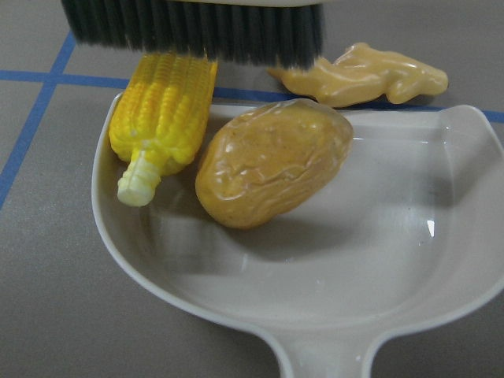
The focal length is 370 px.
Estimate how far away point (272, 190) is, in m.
0.191
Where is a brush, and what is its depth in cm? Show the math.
Pixel: (170, 27)
Endpoints: (73, 34), (321, 34)
Span in pixels = 321 - 73 = 248 px
Physical span ≈ 13.3 cm
Depth = focal length × physical span / span in pixels = 370 × 13.3 / 248 = 19.8 cm
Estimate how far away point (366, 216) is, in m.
0.230
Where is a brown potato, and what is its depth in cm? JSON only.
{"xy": [276, 153], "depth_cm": 19.1}
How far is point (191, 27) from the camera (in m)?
0.190
